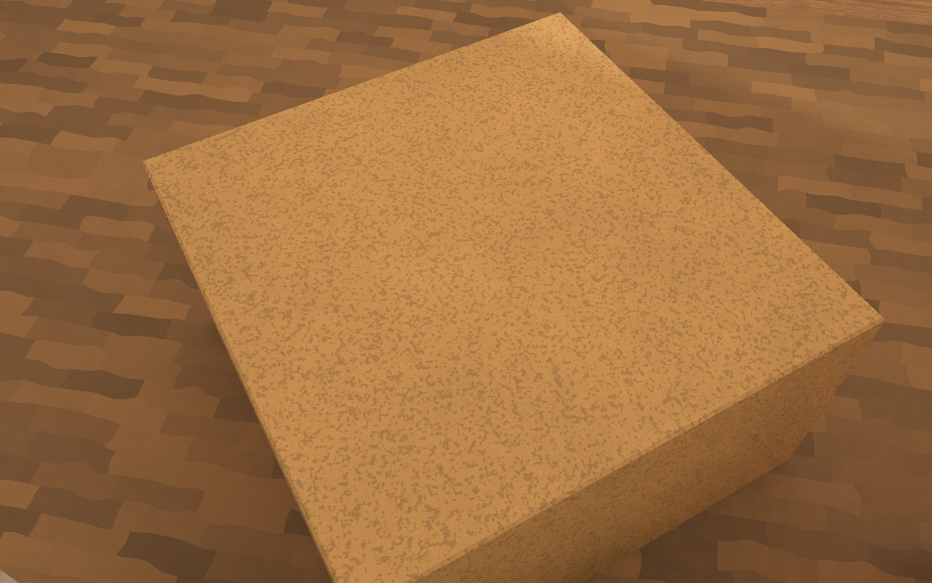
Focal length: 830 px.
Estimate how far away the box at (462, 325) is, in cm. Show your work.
Real size ~ 14.2 cm
Edge pixels: (258, 419), (751, 194)
Apparent size = sqrt((751 - 258)**2 + (419 - 194)**2) = 542 px
Depth = focal length * real size / apparent size = 830 * 14.2 / 542 = 21.7 cm
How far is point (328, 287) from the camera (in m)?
0.209
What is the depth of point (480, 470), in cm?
17.8
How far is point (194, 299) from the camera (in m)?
0.306
